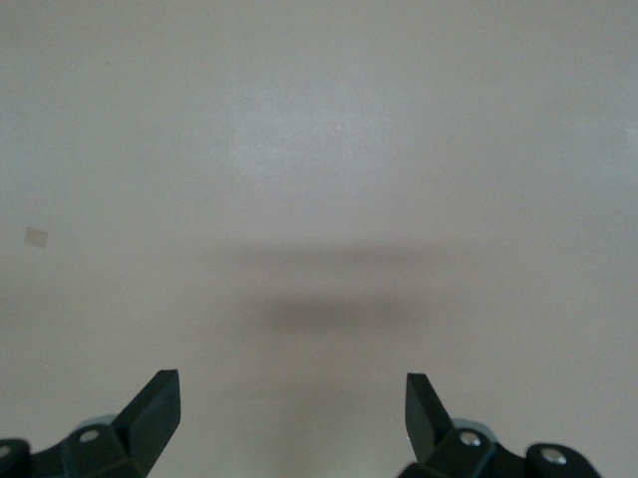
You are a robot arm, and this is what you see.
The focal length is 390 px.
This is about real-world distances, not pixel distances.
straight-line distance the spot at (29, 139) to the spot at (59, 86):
8.5 centimeters.
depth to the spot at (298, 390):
58.4 centimeters.
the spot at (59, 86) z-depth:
51.3 centimeters.
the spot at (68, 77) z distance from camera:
51.2 centimeters.
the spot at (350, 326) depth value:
57.1 centimeters.
